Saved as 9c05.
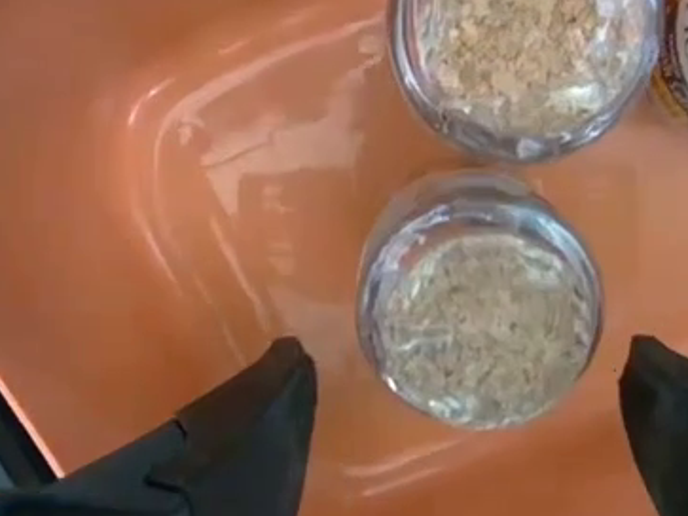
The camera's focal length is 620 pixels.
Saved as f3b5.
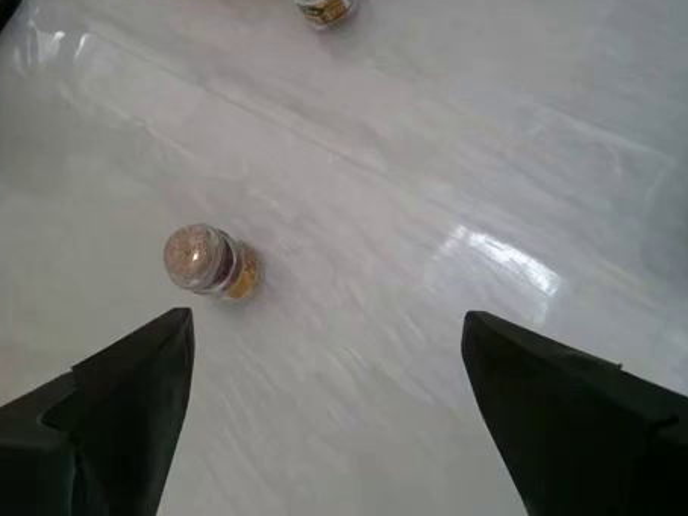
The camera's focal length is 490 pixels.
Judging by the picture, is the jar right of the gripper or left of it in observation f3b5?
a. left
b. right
a
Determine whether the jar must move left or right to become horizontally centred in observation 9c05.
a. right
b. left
b
